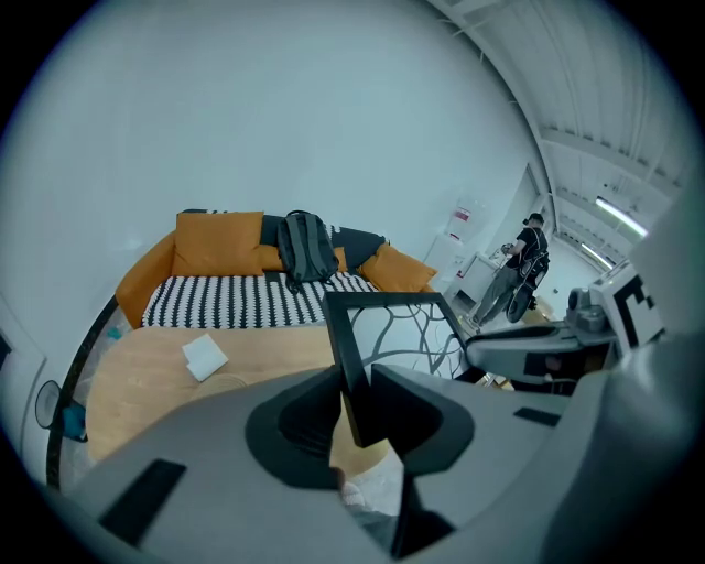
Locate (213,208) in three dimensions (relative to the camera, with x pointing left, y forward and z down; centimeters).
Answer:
(86.7, 80.3, -46.7)

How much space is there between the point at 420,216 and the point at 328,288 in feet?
3.53

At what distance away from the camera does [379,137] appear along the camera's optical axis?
0.90m

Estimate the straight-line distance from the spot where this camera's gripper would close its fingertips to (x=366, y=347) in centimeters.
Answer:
1.0

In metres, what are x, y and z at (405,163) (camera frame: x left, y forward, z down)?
(-0.405, 1.067, -0.911)

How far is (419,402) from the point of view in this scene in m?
0.06

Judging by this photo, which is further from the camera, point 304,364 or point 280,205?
point 280,205

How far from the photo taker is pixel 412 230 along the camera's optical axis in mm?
1463

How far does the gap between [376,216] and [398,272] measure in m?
0.50

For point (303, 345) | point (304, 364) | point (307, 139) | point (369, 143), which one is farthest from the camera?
point (369, 143)

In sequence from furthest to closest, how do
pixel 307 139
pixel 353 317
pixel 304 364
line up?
pixel 307 139 → pixel 304 364 → pixel 353 317

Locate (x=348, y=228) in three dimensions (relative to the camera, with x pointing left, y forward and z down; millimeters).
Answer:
(29, 1240, -424)

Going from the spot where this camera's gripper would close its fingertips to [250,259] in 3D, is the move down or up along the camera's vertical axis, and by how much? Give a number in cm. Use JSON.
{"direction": "up", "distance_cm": 18.5}

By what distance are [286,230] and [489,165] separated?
212.7cm

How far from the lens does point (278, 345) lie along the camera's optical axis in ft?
1.70

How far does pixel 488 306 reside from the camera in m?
1.80

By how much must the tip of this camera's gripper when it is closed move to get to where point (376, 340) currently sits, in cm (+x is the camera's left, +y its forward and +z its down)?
(-1.0, 1.2, -1.0)

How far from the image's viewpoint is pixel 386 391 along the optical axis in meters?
0.08

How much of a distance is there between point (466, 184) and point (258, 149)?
1.80 meters

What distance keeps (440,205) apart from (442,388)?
1.74 meters

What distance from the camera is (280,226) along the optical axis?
3.068ft

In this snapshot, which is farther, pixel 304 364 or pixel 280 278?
pixel 280 278

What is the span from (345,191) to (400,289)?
773 millimetres

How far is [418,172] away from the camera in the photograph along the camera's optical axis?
3.723ft

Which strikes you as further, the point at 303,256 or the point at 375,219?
the point at 375,219

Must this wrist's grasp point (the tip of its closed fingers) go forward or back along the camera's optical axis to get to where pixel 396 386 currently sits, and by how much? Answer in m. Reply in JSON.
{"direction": "back", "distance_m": 0.034}

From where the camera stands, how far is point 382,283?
1126 mm
